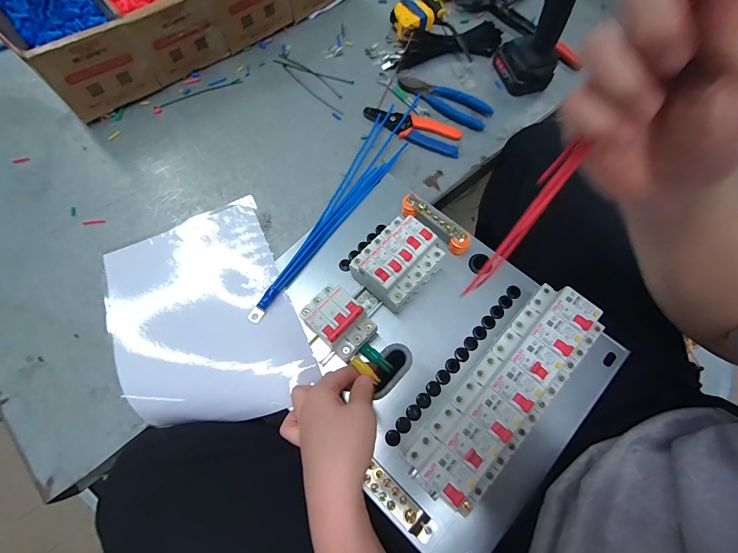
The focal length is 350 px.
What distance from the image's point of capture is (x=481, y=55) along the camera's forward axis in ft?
2.088

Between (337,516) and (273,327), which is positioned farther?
(273,327)

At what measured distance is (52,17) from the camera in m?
0.602

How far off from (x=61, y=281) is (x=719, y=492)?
2.435ft

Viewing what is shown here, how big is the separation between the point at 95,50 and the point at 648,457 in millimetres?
829

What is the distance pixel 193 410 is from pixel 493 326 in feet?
1.236

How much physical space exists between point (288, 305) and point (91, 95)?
0.448 meters

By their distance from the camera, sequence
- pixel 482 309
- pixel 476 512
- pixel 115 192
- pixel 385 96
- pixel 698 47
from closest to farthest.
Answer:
pixel 698 47, pixel 476 512, pixel 482 309, pixel 115 192, pixel 385 96

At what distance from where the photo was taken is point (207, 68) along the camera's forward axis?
24.19 inches

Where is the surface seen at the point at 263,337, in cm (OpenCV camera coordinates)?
(-13.2, 7.7, 44.4)

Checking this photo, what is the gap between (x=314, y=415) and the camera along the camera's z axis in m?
0.332

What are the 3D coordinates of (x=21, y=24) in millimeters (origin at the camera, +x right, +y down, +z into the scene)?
(-567, -412, 578)

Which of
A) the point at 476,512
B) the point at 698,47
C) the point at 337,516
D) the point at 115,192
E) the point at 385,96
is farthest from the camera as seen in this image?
the point at 385,96

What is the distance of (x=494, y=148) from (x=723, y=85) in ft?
1.381

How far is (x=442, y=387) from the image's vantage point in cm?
41.8

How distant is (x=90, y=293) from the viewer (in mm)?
478

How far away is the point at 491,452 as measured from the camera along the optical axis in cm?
33.1

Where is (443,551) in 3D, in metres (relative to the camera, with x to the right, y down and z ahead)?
(0.076, 0.281, 0.363)

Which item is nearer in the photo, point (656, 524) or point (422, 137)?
point (656, 524)

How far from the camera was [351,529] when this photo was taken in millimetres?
279

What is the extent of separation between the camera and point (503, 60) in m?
0.607

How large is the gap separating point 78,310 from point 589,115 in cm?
59.0

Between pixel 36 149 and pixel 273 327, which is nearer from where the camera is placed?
pixel 273 327
